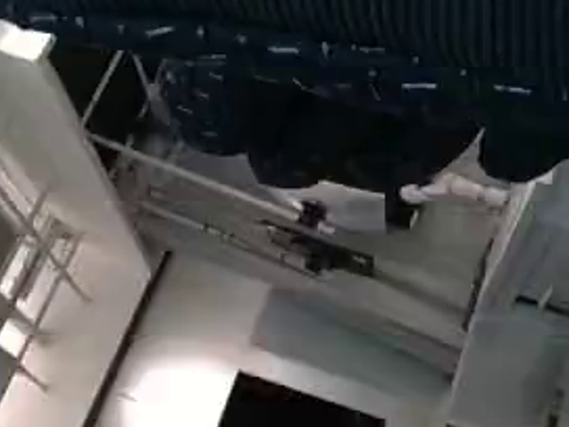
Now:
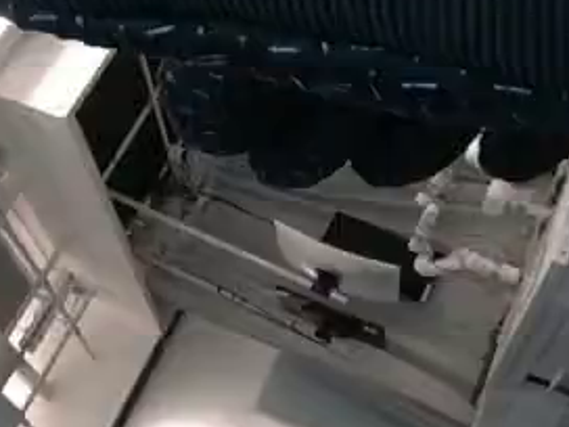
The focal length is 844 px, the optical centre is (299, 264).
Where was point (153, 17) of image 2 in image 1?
on the gripper
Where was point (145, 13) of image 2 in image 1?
on the gripper
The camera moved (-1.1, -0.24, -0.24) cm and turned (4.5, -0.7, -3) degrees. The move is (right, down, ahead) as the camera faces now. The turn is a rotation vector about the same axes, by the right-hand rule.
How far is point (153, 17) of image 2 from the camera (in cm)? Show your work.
Match in image 1: it moves with the camera, so can't triangulate
Depth ≈ 8.4 cm
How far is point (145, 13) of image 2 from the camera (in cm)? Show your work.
Match in image 1: it moves with the camera, so can't triangulate
Depth ≈ 8.4 cm
